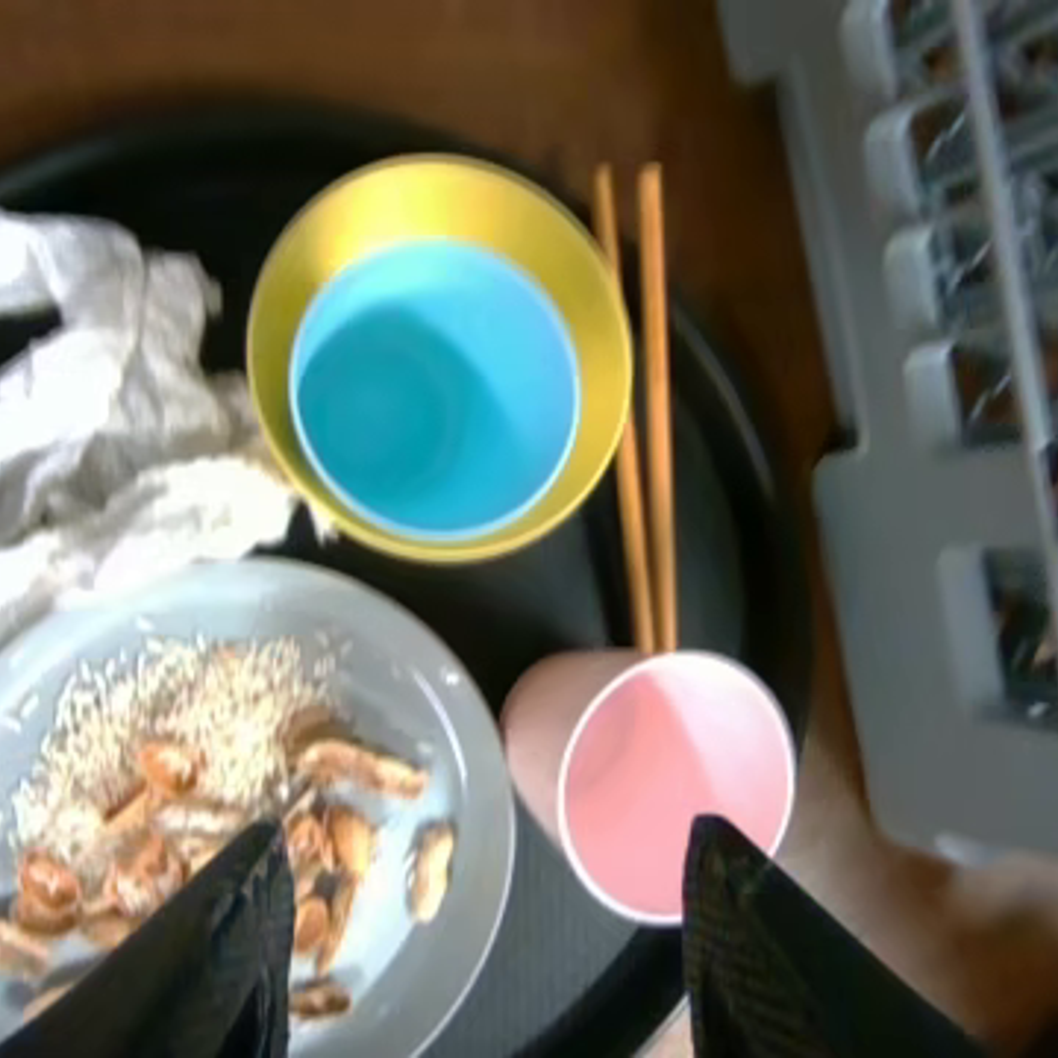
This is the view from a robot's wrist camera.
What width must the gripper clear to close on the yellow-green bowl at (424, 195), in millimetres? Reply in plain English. The yellow-green bowl at (424, 195) has a width of 115 millimeters.
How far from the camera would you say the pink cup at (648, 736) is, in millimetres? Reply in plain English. Measured from the camera, the pink cup at (648, 736) is 314 millimeters away.
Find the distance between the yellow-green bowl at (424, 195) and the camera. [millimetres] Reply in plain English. From the lens, the yellow-green bowl at (424, 195) is about 289 millimeters away.
